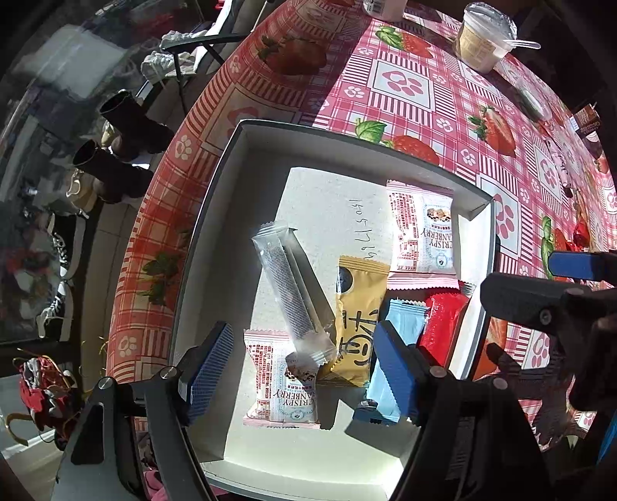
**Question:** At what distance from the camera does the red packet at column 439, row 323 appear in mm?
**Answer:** 146 millimetres or so.

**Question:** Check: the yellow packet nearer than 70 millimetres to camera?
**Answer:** no

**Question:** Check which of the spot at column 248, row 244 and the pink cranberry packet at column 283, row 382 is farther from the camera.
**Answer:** the spot at column 248, row 244

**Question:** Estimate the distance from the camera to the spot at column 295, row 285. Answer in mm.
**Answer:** Roughly 149 millimetres.

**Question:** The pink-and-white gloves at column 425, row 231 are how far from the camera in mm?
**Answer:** I can't see the pink-and-white gloves here.

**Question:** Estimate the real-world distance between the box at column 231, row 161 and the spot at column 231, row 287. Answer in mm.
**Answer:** ~91 millimetres

